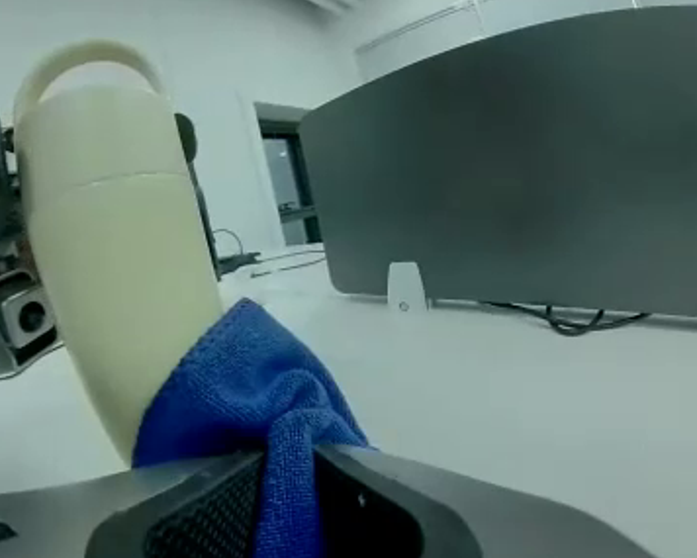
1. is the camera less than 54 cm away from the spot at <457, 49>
yep
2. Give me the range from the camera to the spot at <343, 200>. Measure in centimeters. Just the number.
36.8
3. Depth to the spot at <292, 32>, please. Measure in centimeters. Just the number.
217.3
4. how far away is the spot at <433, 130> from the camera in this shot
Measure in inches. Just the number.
10.8
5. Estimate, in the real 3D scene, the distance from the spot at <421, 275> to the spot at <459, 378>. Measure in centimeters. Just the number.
15.4
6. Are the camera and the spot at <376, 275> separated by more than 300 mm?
yep
